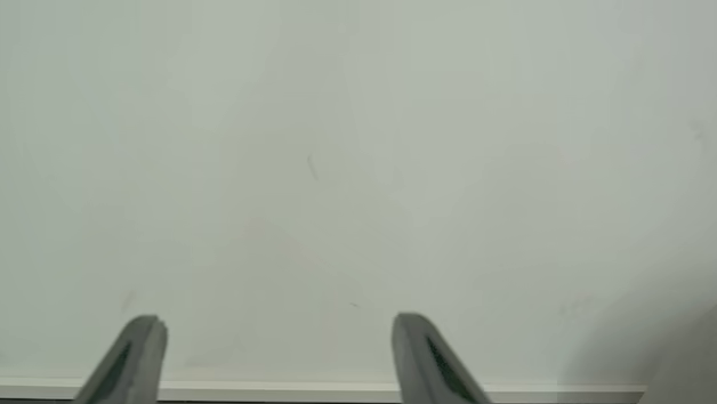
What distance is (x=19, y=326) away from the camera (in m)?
0.608

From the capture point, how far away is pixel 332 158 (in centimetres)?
60.9

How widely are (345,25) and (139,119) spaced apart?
0.220 m

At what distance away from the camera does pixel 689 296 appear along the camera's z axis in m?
0.786

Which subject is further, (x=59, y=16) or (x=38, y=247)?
(x=38, y=247)

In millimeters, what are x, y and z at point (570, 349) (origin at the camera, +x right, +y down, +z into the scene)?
(287, 203, 789)

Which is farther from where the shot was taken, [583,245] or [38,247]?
[583,245]

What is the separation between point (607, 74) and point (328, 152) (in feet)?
0.967

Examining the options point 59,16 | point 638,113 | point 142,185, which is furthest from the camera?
point 638,113

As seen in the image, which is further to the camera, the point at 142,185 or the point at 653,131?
the point at 653,131

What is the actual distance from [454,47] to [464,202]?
0.554 ft

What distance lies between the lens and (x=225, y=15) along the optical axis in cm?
53.2

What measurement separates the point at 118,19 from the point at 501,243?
483 mm

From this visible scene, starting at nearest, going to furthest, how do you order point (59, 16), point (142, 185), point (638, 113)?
point (59, 16), point (142, 185), point (638, 113)

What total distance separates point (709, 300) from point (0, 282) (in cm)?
90.1

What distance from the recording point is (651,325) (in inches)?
31.38

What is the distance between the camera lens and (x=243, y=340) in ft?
2.235

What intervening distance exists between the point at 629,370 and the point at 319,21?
649mm

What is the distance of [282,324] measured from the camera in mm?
682

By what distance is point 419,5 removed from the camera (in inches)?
22.39

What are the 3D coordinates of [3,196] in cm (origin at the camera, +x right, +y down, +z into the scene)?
(-37.5, -1.0, 54.6)

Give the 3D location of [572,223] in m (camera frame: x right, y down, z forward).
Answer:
(0.248, 0.028, 0.703)

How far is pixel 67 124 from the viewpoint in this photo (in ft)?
1.757
